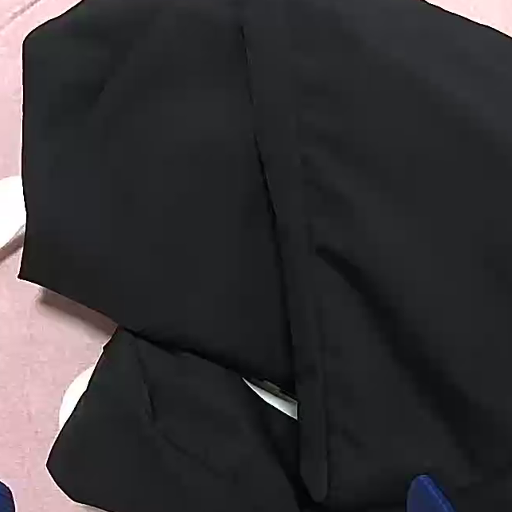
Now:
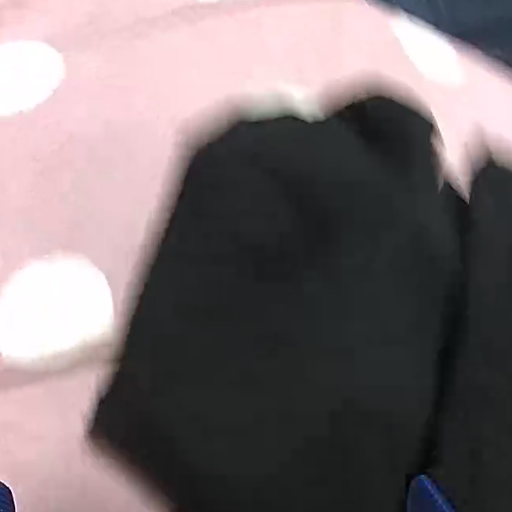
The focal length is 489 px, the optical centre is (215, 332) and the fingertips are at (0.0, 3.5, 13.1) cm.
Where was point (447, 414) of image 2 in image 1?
[260, 126]
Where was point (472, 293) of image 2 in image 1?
[245, 27]
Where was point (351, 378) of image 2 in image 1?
[175, 139]
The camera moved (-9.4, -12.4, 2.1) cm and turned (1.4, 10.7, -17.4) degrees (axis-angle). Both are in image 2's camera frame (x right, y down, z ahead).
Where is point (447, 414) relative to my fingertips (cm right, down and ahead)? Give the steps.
Match in image 1: (260, 126)
Lens distortion: too large to triangulate
Depth ≈ 20.0 cm
Right of the camera ≈ 10.4 cm
Down from the camera ≈ 3.7 cm
From the fingertips = (right, down, depth) − fingertips = (10.4, 3.7, 20.0) − (0.0, 3.5, 13.1) = (10.4, 0.2, 6.9) cm
Between the fingers? no
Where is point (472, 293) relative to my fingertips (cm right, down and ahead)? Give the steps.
Match in image 1: (245, 27)
Lens distortion: too large to triangulate
Depth ≈ 20.1 cm
Right of the camera ≈ 11.7 cm
Down from the camera ≈ -1.8 cm
From the fingertips = (right, down, depth) − fingertips = (11.7, -1.8, 20.1) − (0.0, 3.5, 13.1) = (11.7, -5.3, 7.0) cm
Between the fingers? no
